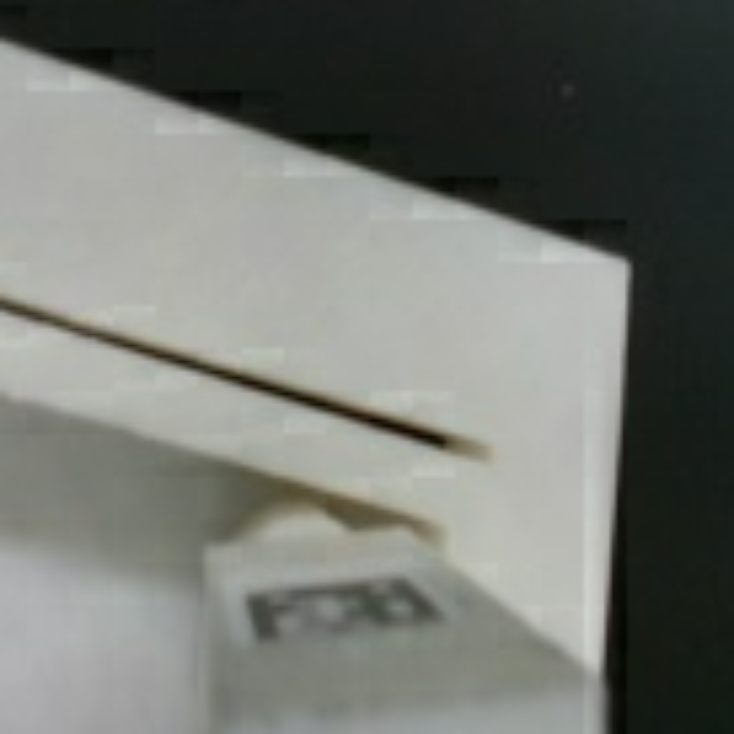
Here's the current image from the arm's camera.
how about point 415,543, is it farther than 20 cm from the camera
No
Estimate, in the real 3D scene, the distance from point 168,425 to point 147,99. (in centimeters)
2.6
Point 125,18 or point 168,425, farther from camera?
point 125,18
Report the depth value at point 249,243. (in centimeters)
12.2
